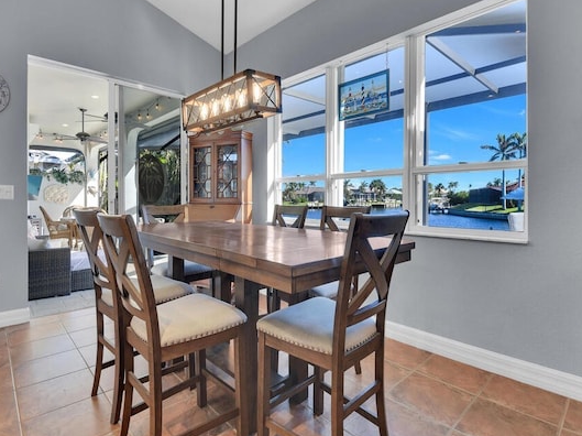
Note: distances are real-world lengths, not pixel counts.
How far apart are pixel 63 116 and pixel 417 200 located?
6663mm

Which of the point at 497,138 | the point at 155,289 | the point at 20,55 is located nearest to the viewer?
the point at 155,289

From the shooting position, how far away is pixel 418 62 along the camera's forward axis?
2620 millimetres

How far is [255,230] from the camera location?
2.32 metres

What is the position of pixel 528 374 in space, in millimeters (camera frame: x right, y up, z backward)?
(1441, -947, -2093)

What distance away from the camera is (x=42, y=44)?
302 centimetres

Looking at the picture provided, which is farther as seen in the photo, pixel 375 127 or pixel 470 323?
pixel 375 127

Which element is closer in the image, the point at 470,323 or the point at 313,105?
the point at 470,323

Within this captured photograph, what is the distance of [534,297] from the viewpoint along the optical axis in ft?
6.79

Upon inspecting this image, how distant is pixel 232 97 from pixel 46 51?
2.19 m

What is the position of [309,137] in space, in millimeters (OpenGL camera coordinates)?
(205, 887, -3658)

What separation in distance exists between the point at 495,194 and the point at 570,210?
439mm

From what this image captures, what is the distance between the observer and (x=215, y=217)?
4.12m

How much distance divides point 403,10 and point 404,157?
3.80 ft

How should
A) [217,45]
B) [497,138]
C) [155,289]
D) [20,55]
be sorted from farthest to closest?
[217,45] > [20,55] > [497,138] > [155,289]

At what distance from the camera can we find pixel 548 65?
1947 mm

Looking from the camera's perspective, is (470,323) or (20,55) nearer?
(470,323)

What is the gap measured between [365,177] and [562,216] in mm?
1484

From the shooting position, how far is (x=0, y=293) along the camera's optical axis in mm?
2963

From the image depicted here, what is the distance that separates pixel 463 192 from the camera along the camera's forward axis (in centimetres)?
247

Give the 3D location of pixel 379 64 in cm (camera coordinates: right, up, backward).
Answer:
(78, 136, -293)

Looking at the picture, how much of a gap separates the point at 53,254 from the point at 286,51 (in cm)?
331

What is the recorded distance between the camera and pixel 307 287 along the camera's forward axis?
3.96 ft
